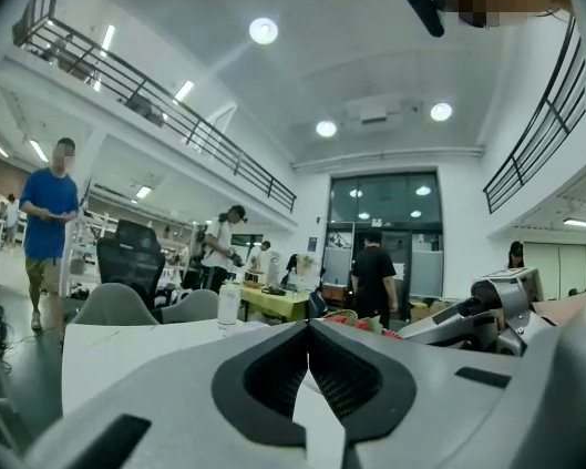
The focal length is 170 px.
Is the spot at pixel [194, 297] more distant from the camera than 0.88 metres?
[A] Yes
[B] No
Answer:
A
Which is nearer in depth, the spot at pixel [175, 236] or the spot at pixel [372, 283]?
[A] the spot at pixel [175, 236]
[B] the spot at pixel [372, 283]
Answer:
B
farther from camera: the spot at pixel [362, 260] than the spot at pixel [153, 186]?
[A] Yes
[B] No
Answer:
B
Is distance camera to the spot at pixel [390, 298] smaller than 0.96 metres?
[A] No
[B] Yes
Answer:
A
If I'm looking through this camera, how far away is the spot at pixel [177, 216]?
[A] 2.80 metres
[B] 1.56 metres
Answer:
A
What distance separates the spot at pixel [194, 297] from the spot at pixel [177, 216]?
[A] 2.30 metres
[B] 3.70 metres
Answer:
A
